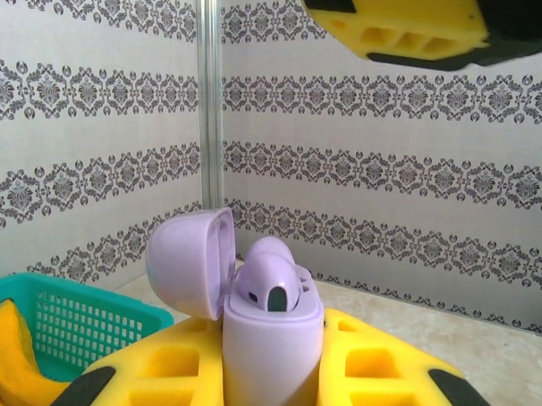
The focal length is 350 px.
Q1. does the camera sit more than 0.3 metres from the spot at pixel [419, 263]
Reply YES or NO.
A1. YES

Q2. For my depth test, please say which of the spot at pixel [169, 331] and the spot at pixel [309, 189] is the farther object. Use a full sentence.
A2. Between the spot at pixel [169, 331] and the spot at pixel [309, 189], the one lying at greater depth is the spot at pixel [309, 189].

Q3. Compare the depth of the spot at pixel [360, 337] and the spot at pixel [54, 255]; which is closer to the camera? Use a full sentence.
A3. Comparing how far the spot at pixel [360, 337] and the spot at pixel [54, 255] are from the camera, the nearer is the spot at pixel [360, 337].

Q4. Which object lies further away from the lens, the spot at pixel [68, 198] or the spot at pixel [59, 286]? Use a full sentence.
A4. Of the spot at pixel [68, 198] and the spot at pixel [59, 286], the one farther from the camera is the spot at pixel [68, 198].

